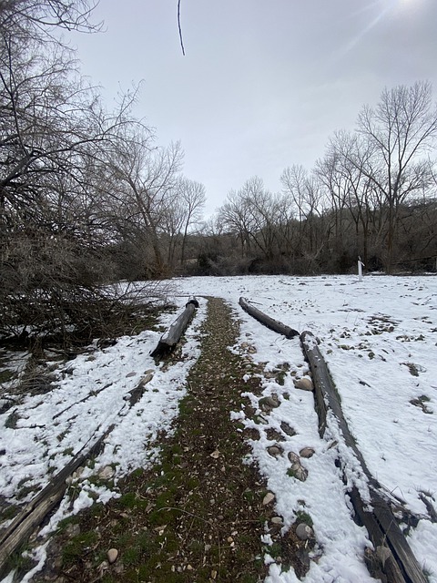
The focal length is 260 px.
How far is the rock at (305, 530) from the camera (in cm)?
182.4
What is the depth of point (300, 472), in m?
2.30
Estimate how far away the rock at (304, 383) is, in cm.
364.0
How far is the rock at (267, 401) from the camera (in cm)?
336.3
